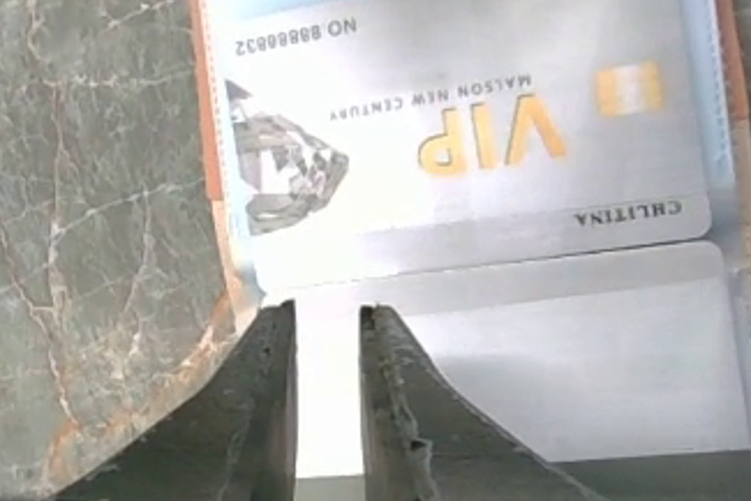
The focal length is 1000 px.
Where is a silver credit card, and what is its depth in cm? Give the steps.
Position in the image: (460, 130)
Edges: (221, 149), (690, 82)
Size in the image = √((690 - 221)² + (149 - 82)²) = 474 px
True size ≈ 8.8 cm
Distance = focal length × true size / size in the image = 1000 × 8.8 / 474 = 18.6 cm
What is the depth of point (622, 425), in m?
0.175
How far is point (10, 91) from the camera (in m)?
0.227
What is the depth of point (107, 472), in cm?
8.6
